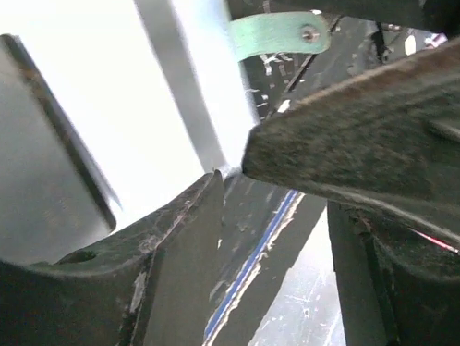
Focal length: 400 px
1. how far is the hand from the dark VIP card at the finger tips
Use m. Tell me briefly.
Right now, the dark VIP card is 0.089 m from the gripper tips.
